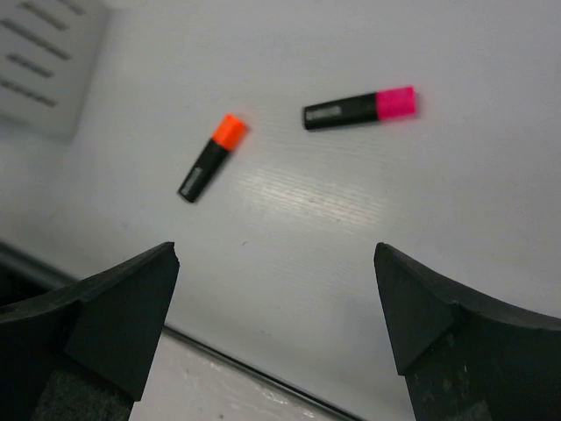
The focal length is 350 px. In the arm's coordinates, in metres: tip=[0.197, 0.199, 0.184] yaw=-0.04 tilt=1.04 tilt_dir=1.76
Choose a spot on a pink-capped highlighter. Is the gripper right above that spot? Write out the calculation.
Pink-capped highlighter: pixel (360, 107)
Spot straight below the gripper: (354, 251)
Gap right in the image ≈ 0.011 m
Gap up in the image ≈ 0.130 m
Image right, in the arm's axes = (cos(yaw), sin(yaw)) = (cos(-0.04), sin(-0.04)) = (0.999, -0.040)
Image up, in the arm's axes = (-sin(yaw), cos(yaw)) = (0.040, 0.999)
Move = gap right * image right + gap up * image up = 0.011 * (0.999, -0.040) + 0.130 * (0.040, 0.999) = (0.016, 0.129) m
New position = tip + move = (0.197, 0.199) + (0.016, 0.129) = (0.213, 0.328) m
Length of the move = sqrt(0.016^2 + 0.129^2) = 0.130 m
Lined up (within 0.02 m)? 0.130 >= 0.02, so no
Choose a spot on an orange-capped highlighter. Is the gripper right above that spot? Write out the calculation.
Orange-capped highlighter: pixel (213, 158)
Spot straight below the gripper: (354, 251)
Gap right in the image ≈ -0.144 m
Gap up in the image ≈ 0.097 m
Image right, in the arm's axes = (cos(yaw), sin(yaw)) = (cos(-0.04), sin(-0.04)) = (0.999, -0.040)
Image up, in the arm's axes = (-sin(yaw), cos(yaw)) = (0.040, 0.999)
Move = gap right * image right + gap up * image up = -0.144 * (0.999, -0.040) + 0.097 * (0.040, 0.999) = (-0.140, 0.103) m
New position = tip + move = (0.197, 0.199) + (-0.140, 0.103) = (0.057, 0.302) m
Length of the move = sqrt((-0.140)^2 + 0.103^2) = 0.174 m
Lined up (within 0.02 m)? 0.174 >= 0.02, so no
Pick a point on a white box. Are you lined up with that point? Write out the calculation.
White box: pixel (44, 61)
Spot straight below the gripper: (354, 251)
Gap right in the image ≈ -0.357 m
Gap up in the image ≈ 0.225 m
Image right, in the arm's axes = (cos(yaw), sin(yaw)) = (cos(-0.04), sin(-0.04)) = (0.999, -0.040)
Image up, in the arm's axes = (-sin(yaw), cos(yaw)) = (0.040, 0.999)
Move = gap right * image right + gap up * image up = -0.357 * (0.999, -0.040) + 0.225 * (0.040, 0.999) = (-0.348, 0.239) m
New position = tip + move = (0.197, 0.199) + (-0.348, 0.239) = (-0.151, 0.438) m
Length of the move = sqrt((-0.348)^2 + 0.239^2) = 0.422 m
Lined up (within 0.02 m)? 0.422 >= 0.02, so no
